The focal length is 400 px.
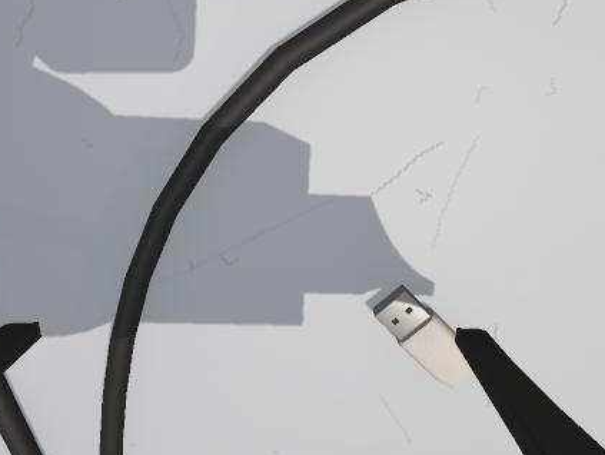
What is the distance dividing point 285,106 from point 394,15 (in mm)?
35

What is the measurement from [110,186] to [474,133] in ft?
0.328

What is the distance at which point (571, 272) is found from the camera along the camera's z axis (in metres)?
0.120

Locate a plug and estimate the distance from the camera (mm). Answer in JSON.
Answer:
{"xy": [424, 336], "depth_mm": 118}

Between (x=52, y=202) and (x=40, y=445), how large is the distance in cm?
8.7

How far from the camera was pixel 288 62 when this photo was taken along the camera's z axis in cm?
9.4

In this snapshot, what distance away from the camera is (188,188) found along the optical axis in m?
0.105

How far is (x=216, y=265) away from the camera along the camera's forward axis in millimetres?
119

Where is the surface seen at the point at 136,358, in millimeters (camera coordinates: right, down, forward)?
(-52, 41, 130)

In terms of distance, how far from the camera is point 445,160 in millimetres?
108

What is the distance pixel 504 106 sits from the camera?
103mm

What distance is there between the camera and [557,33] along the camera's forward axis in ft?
0.318

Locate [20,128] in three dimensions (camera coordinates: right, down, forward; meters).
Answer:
(-0.073, -0.026, 0.106)

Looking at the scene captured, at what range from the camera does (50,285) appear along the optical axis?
0.399ft
